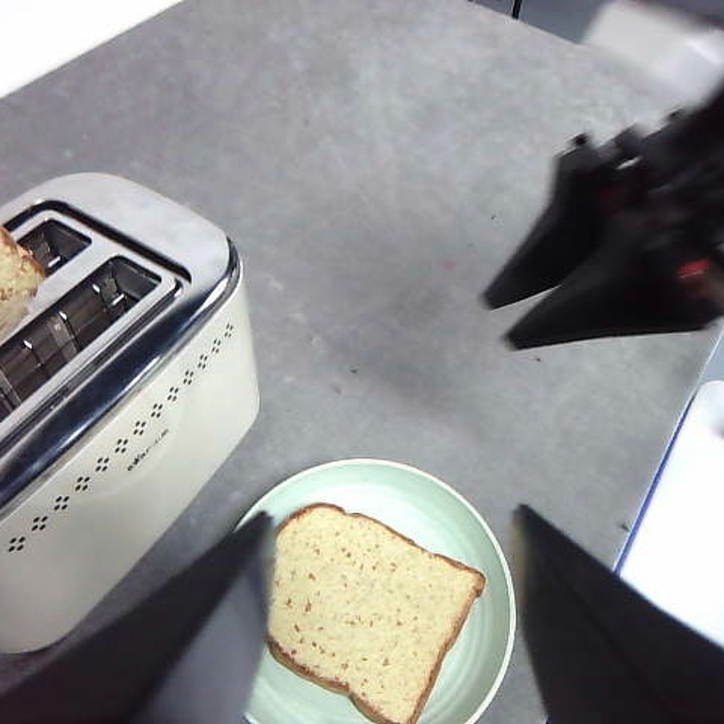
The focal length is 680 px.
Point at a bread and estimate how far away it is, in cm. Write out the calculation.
Position in the image: (368, 607)
Endpoints: (319, 683), (394, 531)
Apparent size = √((394 − 319)² + (683 − 531)²) = 169 px
Actual size ≈ 11.0 cm
Depth = focal length × actual size / apparent size = 680 × 11.0 / 169 = 44.3 cm
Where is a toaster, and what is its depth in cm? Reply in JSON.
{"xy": [53, 460], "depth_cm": 32.9}
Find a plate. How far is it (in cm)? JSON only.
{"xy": [401, 496], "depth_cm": 52.6}
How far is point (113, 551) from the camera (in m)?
0.42
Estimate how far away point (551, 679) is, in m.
0.10
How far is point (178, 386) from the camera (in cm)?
39.4
